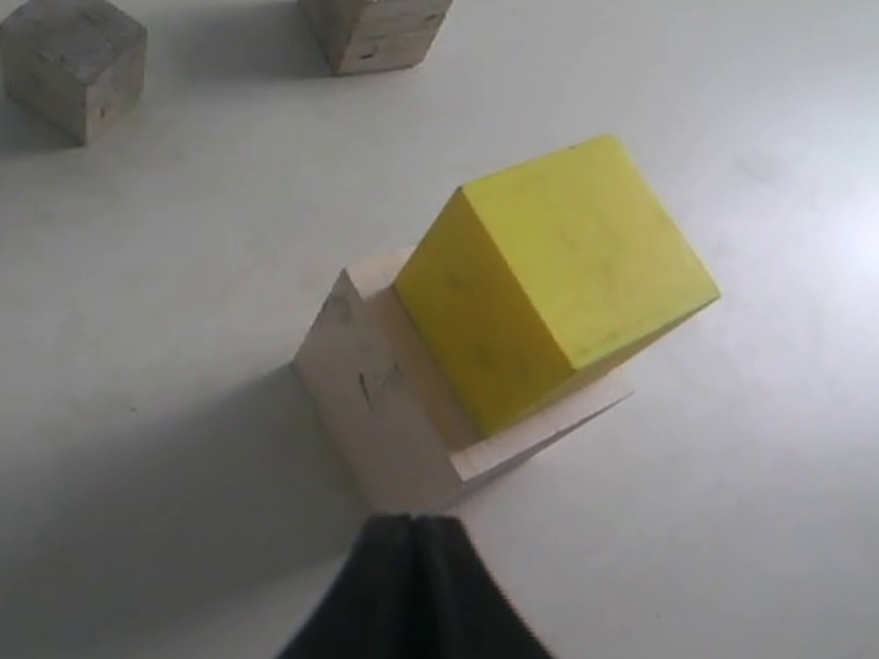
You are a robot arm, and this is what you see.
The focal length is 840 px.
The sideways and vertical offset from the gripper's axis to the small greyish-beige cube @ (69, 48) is 13 cm left and 7 cm up.
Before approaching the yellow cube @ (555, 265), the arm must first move 4 cm right and 1 cm up.
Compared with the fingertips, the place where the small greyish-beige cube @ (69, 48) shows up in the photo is higher.
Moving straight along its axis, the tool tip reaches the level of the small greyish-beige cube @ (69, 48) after 24 cm.
